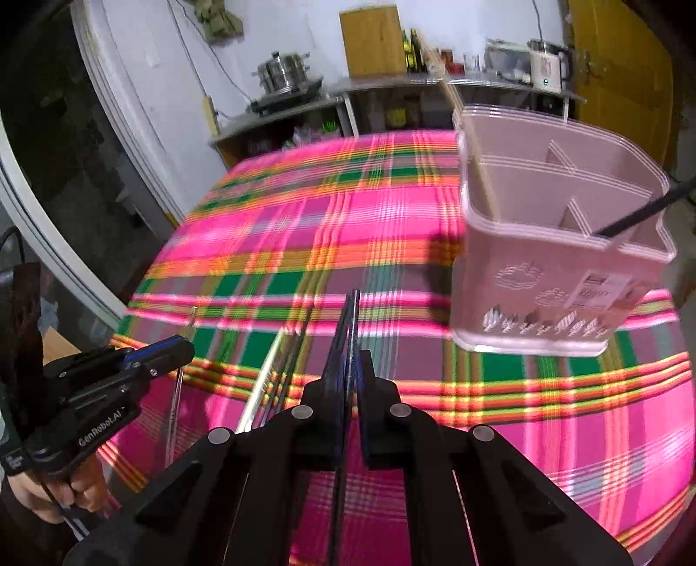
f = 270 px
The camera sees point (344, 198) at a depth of 342 mm.
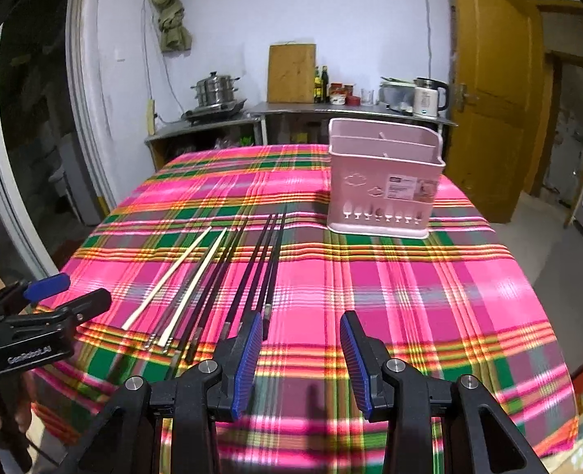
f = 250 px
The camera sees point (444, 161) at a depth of 1376 mm.
